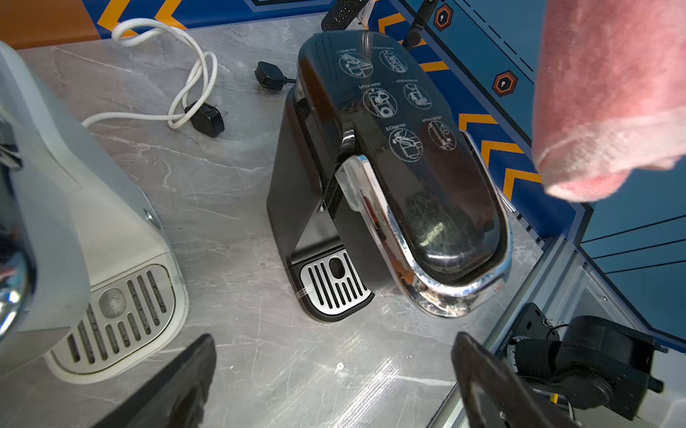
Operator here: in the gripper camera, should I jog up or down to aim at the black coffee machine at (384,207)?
Up
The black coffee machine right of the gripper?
Yes
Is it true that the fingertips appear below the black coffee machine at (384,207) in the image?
Yes
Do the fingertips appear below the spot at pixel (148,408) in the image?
No
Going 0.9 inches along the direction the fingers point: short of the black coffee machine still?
Yes
